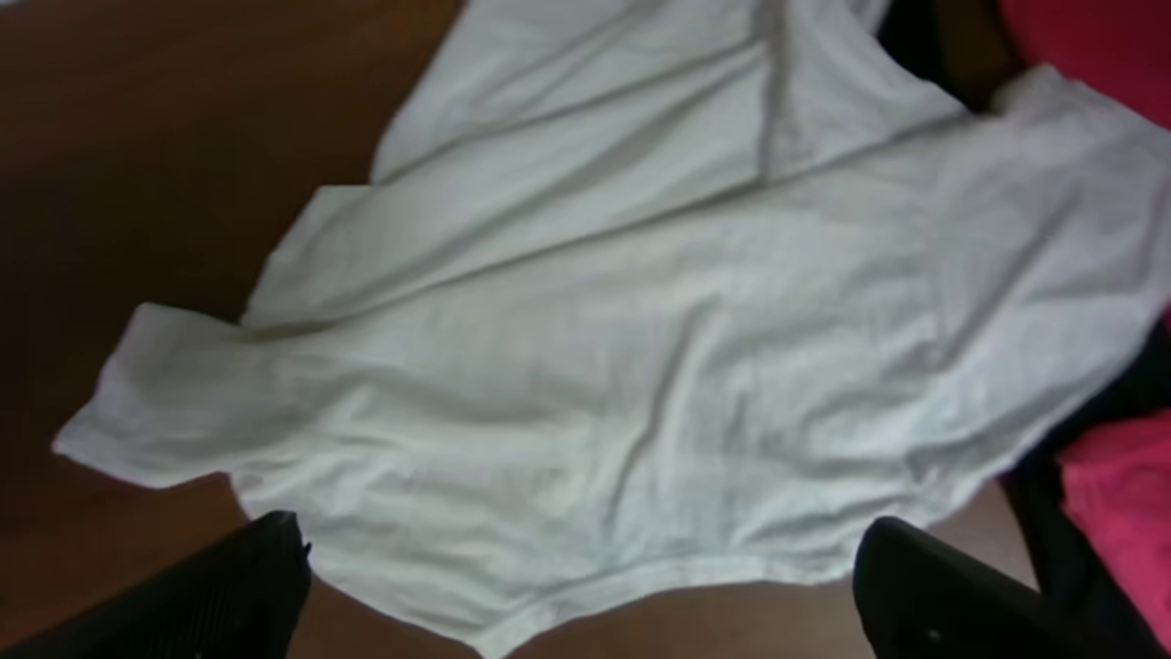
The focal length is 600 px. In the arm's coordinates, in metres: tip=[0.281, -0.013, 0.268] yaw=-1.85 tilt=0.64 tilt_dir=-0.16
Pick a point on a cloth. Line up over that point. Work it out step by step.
Cloth: pixel (1117, 465)
Going straight down, the gripper lands at: (622, 478)
Gap right in the image ≈ 0.259 m
Gap up in the image ≈ 0.010 m
Image right, in the arm's axes = (cos(yaw), sin(yaw)) = (cos(-1.85), sin(-1.85)) = (-0.276, -0.961)
Image up, in the arm's axes = (-sin(yaw), cos(yaw)) = (0.961, -0.276)
Move = gap right × image right + gap up × image up = 0.259 × (-0.276, -0.961) + 0.010 × (0.961, -0.276) = (-0.062, -0.252) m
Target = tip + move = (0.281, -0.013) + (-0.062, -0.252) = (0.219, -0.265) m
Distance to move = √((-0.062)² + (-0.252)²) = 0.260 m
Lined up already (within 0.02 m)? 0.260 ≥ 0.02, so no
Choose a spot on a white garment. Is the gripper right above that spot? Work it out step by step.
White garment: pixel (718, 293)
Going straight down, the gripper lands at: (622, 478)
Gap right in the image ≈ 0.062 m
Gap up in the image ≈ 0.117 m
Image right, in the arm's axes = (cos(yaw), sin(yaw)) = (cos(-1.85), sin(-1.85)) = (-0.276, -0.961)
Image up, in the arm's axes = (-sin(yaw), cos(yaw)) = (0.961, -0.276)
Move = gap right × image right + gap up × image up = 0.062 × (-0.276, -0.961) + 0.117 × (0.961, -0.276) = (0.095, -0.092) m
Target = tip + move = (0.281, -0.013) + (0.095, -0.092) = (0.376, -0.105) m
Distance to move = √(0.095² + (-0.092)²) = 0.132 m
Lined up (within 0.02 m)? 0.132 ≥ 0.02, so no
